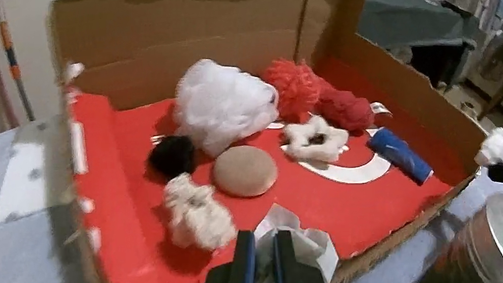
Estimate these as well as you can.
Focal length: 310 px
Query: Could you tell me how far apart the white toy at x=201, y=222 and the cardboard box at x=136, y=38 really are in cm? Return JSON.
Result: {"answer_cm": 20.2}
Query: What is the depth value of the cardboard box in cm? Return JSON.
Result: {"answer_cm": 27.2}
Query: To pick up the beige oval sponge, how wide is it across in cm? Return JSON.
Result: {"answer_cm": 5.5}
Query: Estimate, in the real 3D scene, the distance from the black pompom at x=173, y=155 to the beige oval sponge at x=243, y=171. Measure in cm. Return JSON.
Result: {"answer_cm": 6.0}
Query: What's the camera's distance to the white toy at x=201, y=222 in cm? Return JSON.
Result: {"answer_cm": 17.8}
